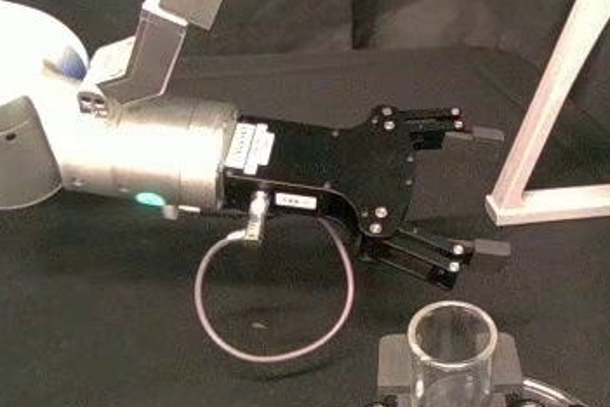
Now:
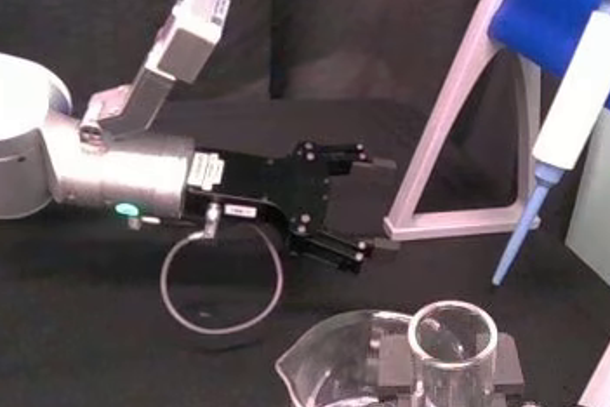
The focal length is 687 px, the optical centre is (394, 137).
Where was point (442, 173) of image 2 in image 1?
[560, 139]
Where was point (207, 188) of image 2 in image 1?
[251, 172]
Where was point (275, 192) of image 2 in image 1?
[341, 175]
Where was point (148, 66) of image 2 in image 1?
[148, 7]
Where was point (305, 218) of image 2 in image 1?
[380, 212]
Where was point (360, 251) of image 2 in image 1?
[456, 258]
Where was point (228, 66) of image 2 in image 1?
[301, 13]
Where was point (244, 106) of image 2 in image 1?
[322, 59]
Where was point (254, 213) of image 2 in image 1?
[314, 203]
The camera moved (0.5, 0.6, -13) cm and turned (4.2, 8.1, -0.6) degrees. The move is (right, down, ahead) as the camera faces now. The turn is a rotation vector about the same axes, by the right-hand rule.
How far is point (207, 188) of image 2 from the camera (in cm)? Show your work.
In image 1: (251, 172)
Lens distortion: small
With the camera's turn undone = (251, 172) rotated by (-4.2, -8.1, 0.6) degrees = (144, 223)
Disparity in x = 144 − 207 = -63 px
Pixels from centre = 144 − 394 = -250 px
Depth = (focal length × move right − pixels from centre × move ahead) / disparity = (687 × 0.5 − (-250) × (-13)) / (-63) = (343.5 − 3250) / (-63) = -2906.5 / (-63) = 46.1 cm
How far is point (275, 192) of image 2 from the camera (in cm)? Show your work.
In image 1: (341, 175)
Lens distortion: small
With the camera's turn undone = (341, 175) rotated by (-4.2, -8.1, 0.6) degrees = (240, 226)
Disparity in x = 240 − 275 = -35 px
Pixels from centre = 240 − 394 = -154 px
Depth = (focal length × move right − pixels from centre × move ahead) / disparity = (687 × 0.5 − (-154) × (-13)) / (-35) = (343.5 − 2002) / (-35) = -1658.5 / (-35) = 47.4 cm
